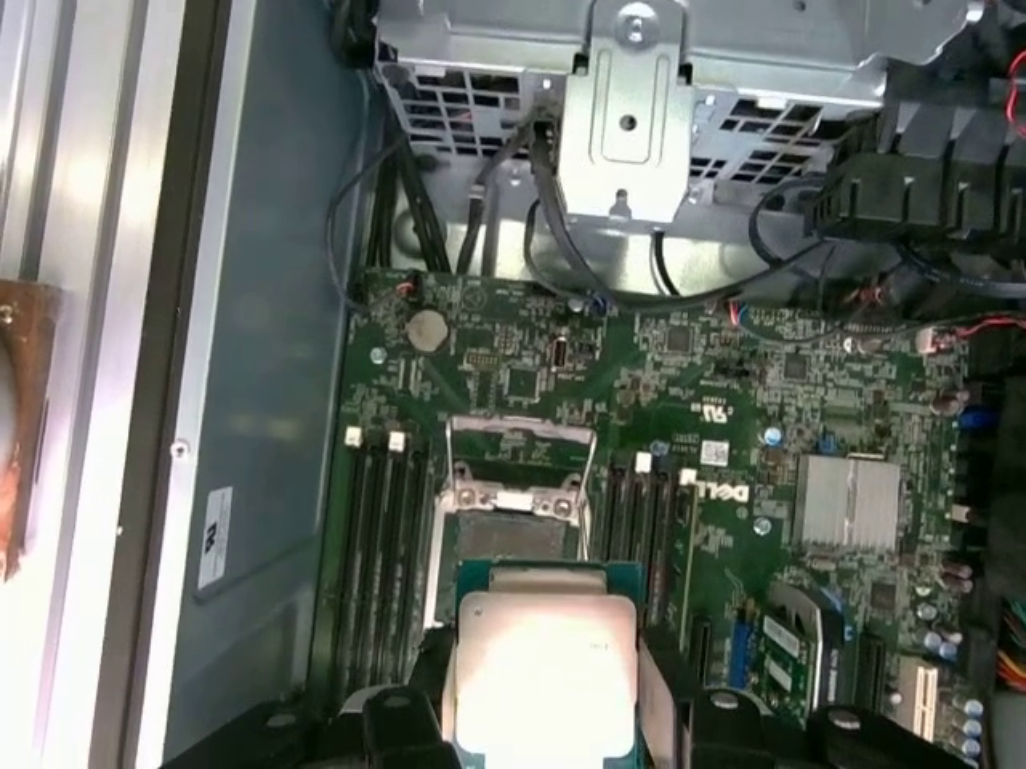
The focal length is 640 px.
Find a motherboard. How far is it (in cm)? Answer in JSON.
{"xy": [792, 457], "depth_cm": 30.8}
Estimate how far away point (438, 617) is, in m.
0.306
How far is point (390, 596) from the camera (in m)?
0.306
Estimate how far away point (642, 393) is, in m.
0.311
